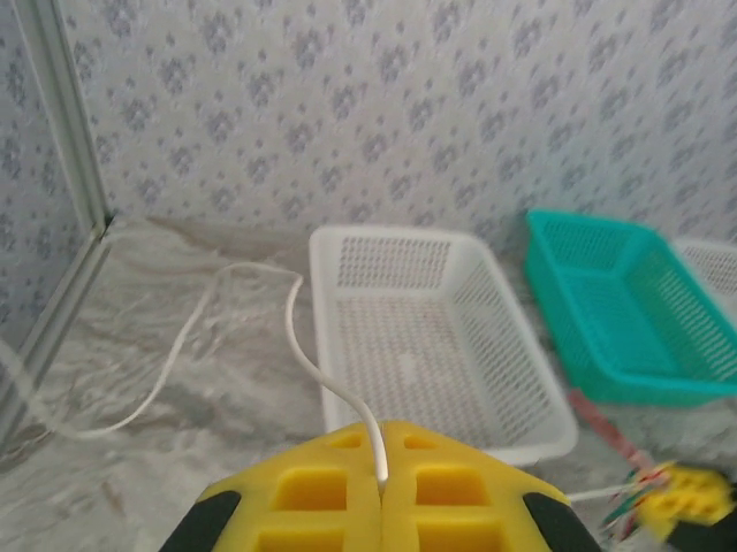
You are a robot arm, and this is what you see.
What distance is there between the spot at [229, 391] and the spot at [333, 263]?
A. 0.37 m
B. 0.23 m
B
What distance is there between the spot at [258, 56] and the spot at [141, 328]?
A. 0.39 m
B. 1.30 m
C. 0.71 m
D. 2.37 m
A
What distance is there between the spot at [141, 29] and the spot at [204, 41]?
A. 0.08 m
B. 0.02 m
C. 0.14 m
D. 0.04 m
A
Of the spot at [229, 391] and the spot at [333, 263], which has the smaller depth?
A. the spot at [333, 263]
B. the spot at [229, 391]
B
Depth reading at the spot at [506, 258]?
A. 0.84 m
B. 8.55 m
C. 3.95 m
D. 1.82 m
A
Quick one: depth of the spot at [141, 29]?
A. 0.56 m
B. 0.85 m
A
